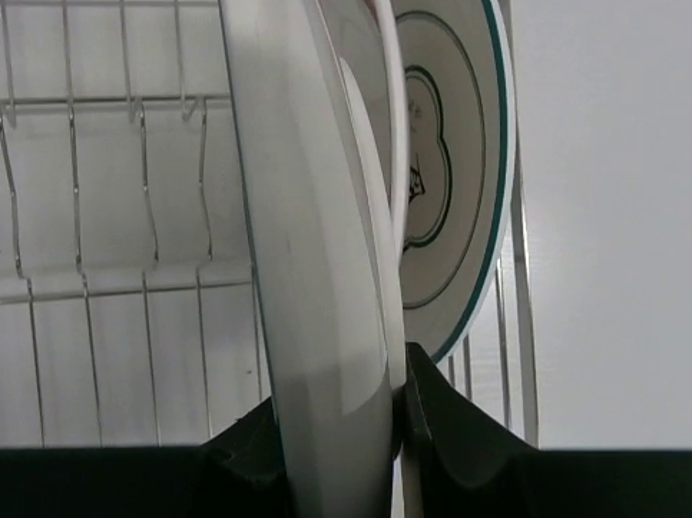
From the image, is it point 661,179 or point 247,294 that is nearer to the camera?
point 247,294

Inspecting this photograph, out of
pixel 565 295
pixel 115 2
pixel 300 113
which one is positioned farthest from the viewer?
pixel 565 295

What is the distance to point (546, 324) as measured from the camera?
38.2cm

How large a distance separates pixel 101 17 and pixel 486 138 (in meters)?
0.272

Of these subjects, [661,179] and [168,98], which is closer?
[168,98]

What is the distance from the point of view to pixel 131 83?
0.347 meters

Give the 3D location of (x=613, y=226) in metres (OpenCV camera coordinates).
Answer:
(0.190, -0.023, 0.388)

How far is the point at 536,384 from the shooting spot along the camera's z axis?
1.249ft

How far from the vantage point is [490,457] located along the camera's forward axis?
72mm

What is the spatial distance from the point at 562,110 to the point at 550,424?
218 millimetres

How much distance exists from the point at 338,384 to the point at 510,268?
12.55 inches

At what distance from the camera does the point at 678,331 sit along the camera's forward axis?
1.295ft

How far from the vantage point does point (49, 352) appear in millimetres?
342

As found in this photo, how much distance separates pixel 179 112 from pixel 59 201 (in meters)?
0.088

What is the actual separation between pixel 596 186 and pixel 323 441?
1.189 feet

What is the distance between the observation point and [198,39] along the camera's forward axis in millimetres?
352

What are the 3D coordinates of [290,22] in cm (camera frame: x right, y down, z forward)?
(-0.7, -3.1, 7.5)

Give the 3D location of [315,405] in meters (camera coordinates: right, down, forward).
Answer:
(-0.004, 0.021, 0.080)

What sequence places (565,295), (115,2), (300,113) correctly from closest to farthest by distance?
(300,113)
(115,2)
(565,295)

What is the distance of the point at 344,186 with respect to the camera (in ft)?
0.256

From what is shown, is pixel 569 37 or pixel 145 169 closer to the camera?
pixel 145 169

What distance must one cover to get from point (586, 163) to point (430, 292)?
0.228 m

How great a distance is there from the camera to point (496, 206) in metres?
0.182
